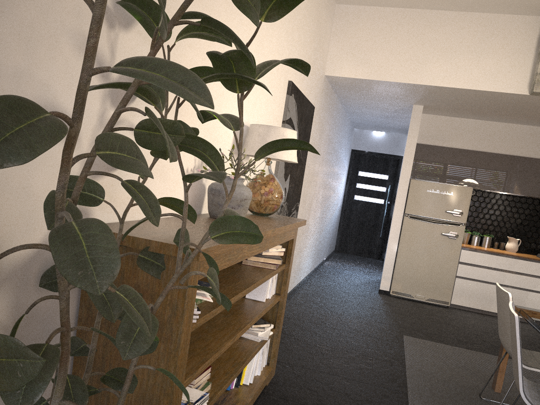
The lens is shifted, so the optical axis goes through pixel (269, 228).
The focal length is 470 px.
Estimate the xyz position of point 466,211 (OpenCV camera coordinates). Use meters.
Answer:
(2.69, -0.23, 6.39)

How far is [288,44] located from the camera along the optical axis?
3791mm

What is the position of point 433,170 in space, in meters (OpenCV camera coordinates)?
(2.38, -0.84, 6.78)

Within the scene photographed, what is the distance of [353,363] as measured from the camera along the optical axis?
392 centimetres

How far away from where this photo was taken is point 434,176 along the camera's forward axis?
6.79 metres

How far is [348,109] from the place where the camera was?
25.4 feet

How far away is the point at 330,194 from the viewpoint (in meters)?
8.01

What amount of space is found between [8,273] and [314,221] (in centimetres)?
561

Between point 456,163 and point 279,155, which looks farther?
point 456,163

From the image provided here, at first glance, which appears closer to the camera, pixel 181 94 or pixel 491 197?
pixel 181 94

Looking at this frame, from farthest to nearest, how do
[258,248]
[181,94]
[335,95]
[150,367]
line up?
[335,95], [258,248], [150,367], [181,94]

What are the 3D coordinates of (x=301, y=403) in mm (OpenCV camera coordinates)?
(207, 1152, 3074)

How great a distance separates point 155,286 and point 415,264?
5.57 m

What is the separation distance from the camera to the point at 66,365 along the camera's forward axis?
2.77 ft

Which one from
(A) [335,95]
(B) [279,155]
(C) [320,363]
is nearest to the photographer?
(B) [279,155]

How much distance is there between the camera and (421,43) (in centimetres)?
529

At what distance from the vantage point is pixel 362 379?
3.61m

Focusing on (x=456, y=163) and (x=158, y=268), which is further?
(x=456, y=163)

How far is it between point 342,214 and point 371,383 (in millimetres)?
6959

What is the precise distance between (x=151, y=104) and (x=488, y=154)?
6.41m

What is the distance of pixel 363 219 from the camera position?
1026 cm

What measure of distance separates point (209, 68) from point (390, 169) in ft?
29.2

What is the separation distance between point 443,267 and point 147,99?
19.9 ft
